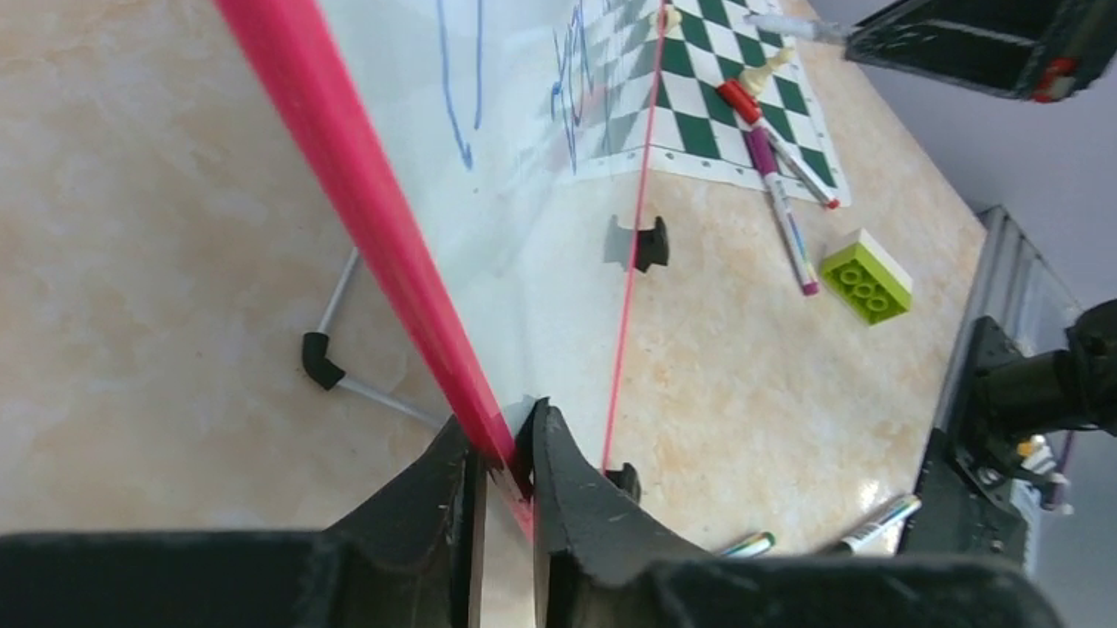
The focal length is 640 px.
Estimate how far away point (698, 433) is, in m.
0.371
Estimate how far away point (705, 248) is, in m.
0.434
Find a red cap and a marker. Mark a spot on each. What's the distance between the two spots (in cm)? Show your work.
Red cap: at (730, 90), depth ≈ 50.5 cm
Marker: at (757, 138), depth ≈ 50.1 cm
Offset across the image ≈ 4.3 cm
Depth offset = 50.5 - 50.1 = 0.4 cm
Distance = √(offset across the image² + depth offset²) = √(4.3² + 0.4²) = 4.3 cm
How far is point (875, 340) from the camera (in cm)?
50.1
